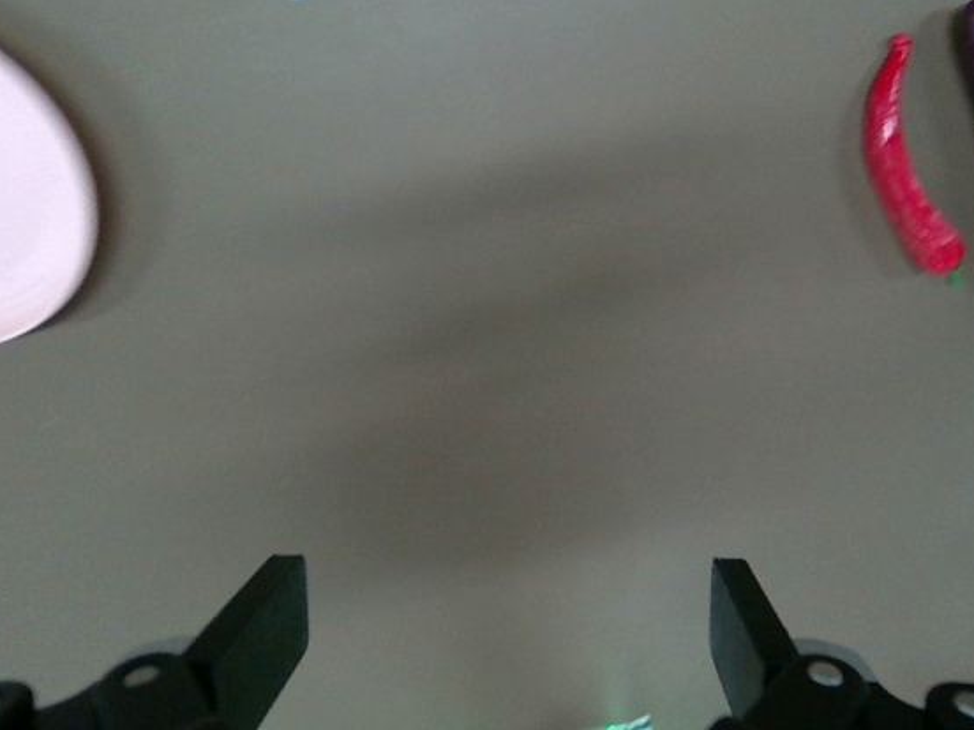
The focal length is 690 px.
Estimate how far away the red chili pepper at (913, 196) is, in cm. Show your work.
True size ≈ 14.2 cm
Endpoints: (880, 67), (933, 272)
Apparent size = √((933 - 880)² + (272 - 67)²) = 212 px
Depth = focal length × true size / apparent size = 690 × 14.2 / 212 = 46.2 cm
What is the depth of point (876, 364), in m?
0.51
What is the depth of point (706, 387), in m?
0.50
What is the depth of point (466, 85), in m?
0.41
